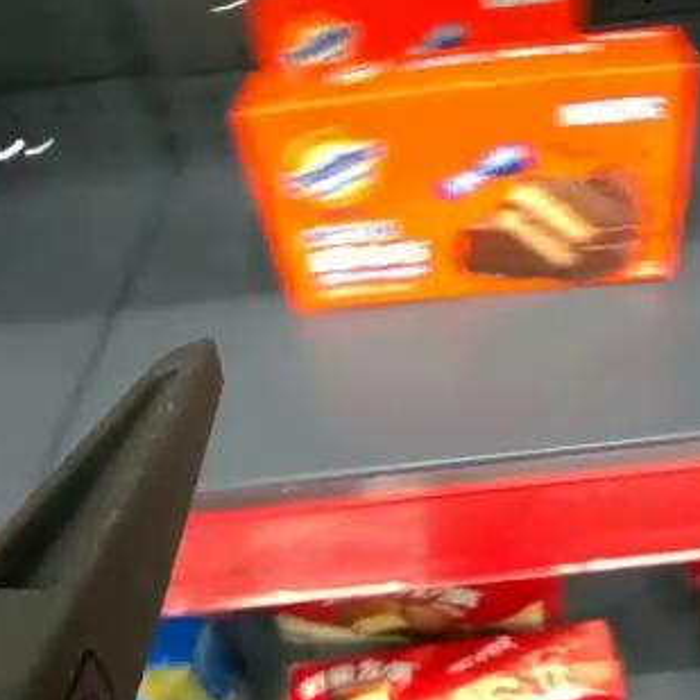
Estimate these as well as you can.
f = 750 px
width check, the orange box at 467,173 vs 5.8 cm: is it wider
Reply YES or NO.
YES

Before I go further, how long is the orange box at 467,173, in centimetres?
18.1 cm

